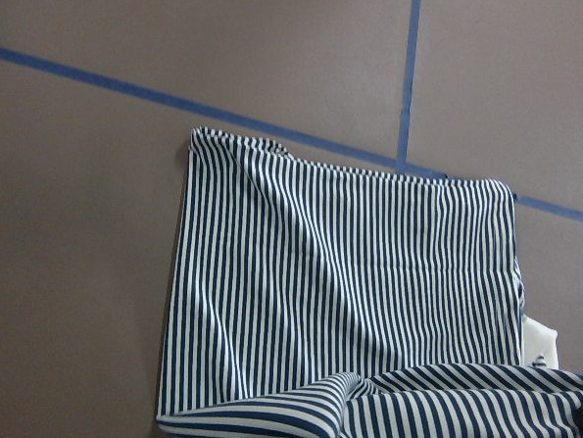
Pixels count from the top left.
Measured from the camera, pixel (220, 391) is 12.9 inches away.
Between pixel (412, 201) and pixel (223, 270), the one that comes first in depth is pixel (223, 270).
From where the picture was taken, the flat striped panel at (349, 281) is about 15.0 inches away.
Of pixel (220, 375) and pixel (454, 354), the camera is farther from pixel (454, 354).
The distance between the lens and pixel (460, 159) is 17.5 inches.
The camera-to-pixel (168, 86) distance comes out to 15.3 inches.
